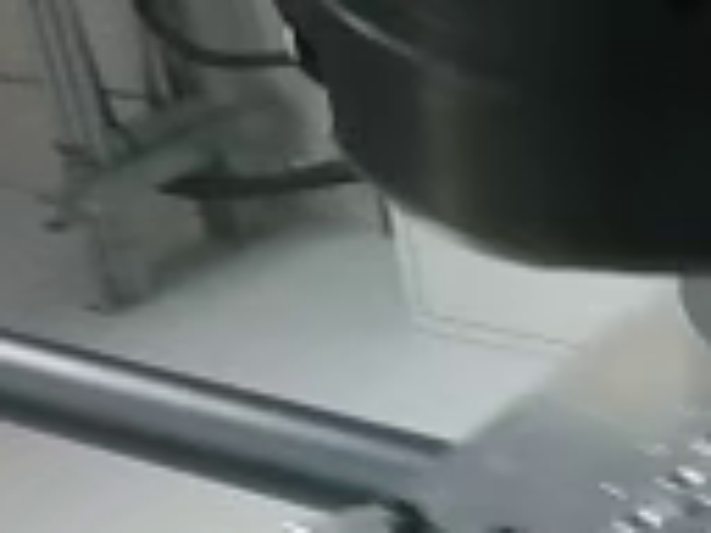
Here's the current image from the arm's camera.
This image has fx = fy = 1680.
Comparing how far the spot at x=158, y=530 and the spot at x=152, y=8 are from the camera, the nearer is the spot at x=158, y=530.
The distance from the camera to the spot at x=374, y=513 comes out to 1.3 feet.
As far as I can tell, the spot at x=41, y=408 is 1.9 feet from the camera.
